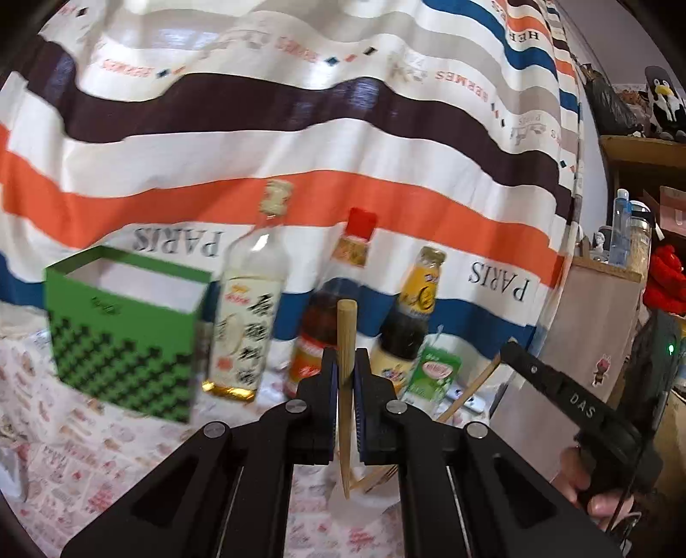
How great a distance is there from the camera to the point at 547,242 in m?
0.309

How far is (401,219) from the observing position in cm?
31.5

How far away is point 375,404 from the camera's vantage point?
0.269 ft

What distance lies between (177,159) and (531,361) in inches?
14.62

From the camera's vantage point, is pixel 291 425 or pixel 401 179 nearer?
pixel 291 425

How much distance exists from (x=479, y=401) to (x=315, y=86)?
594 millimetres

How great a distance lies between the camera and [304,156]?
282 mm

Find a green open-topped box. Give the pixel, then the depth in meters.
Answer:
(124, 326), 0.166 meters

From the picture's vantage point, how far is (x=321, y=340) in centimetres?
29.8

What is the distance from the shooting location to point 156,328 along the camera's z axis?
0.177 m

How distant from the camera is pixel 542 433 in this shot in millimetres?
310

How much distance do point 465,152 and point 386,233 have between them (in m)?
0.162

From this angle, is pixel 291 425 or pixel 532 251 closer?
pixel 291 425

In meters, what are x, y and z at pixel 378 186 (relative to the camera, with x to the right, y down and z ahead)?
(0.048, -0.128, 0.320)

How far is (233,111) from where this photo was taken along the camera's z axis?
216 mm

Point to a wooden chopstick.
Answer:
(346, 322)

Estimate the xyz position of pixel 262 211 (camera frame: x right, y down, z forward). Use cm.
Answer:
(-8.0, -7.6, 25.0)

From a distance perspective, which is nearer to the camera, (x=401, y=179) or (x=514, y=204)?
(x=401, y=179)

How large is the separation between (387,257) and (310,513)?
0.380 metres
